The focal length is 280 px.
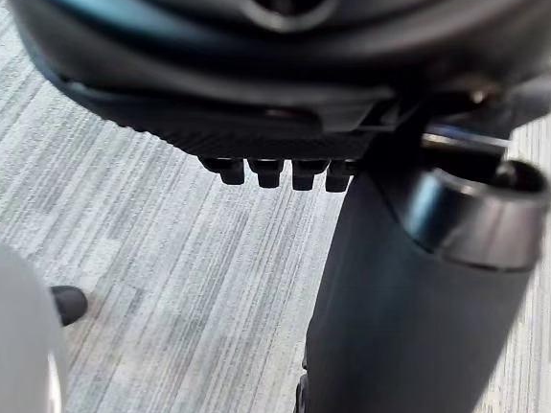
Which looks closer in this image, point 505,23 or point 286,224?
point 505,23

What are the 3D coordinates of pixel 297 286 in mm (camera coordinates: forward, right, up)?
(617, 48, -176)

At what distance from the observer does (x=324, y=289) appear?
0.067m

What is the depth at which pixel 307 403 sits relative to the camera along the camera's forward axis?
0.069 m

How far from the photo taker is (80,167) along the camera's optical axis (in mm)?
523

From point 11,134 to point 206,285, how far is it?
0.408 metres

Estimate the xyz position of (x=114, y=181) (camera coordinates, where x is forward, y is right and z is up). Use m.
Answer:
(0.534, -0.289, 0.044)

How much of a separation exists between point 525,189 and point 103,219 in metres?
0.584

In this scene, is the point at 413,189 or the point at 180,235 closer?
the point at 413,189

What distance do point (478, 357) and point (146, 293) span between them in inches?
21.81

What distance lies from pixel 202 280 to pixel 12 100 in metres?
0.441

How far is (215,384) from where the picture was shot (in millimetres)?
524

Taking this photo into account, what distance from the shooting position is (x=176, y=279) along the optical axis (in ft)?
1.759

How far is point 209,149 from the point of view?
0.210 ft

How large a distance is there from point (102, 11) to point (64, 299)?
53.9 cm

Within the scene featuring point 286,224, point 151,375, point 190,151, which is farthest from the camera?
point 286,224

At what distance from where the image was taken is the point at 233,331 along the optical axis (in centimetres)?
55.2

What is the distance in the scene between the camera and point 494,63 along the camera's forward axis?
0.122ft

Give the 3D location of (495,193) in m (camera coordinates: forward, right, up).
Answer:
(0.040, 0.032, 0.002)

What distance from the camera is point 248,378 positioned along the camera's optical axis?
0.546 meters

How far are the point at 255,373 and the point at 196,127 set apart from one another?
2.000ft

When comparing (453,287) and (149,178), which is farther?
(149,178)

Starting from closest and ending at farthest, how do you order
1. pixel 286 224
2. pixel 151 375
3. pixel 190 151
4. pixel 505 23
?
pixel 505 23 < pixel 190 151 < pixel 151 375 < pixel 286 224
